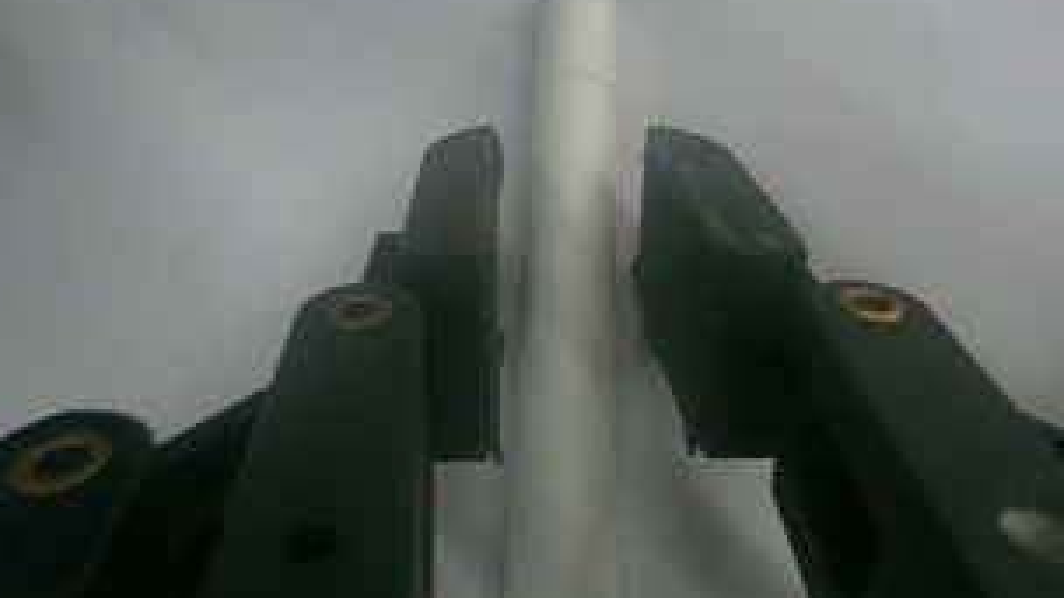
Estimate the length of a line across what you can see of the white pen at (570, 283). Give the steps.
Actual size ≈ 1.2 cm
Edge pixels: (523, 283), (614, 283)
Size in the image = 614 - 523 = 91 px
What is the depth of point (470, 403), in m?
0.07
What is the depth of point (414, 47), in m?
0.13
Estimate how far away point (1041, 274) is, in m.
0.11
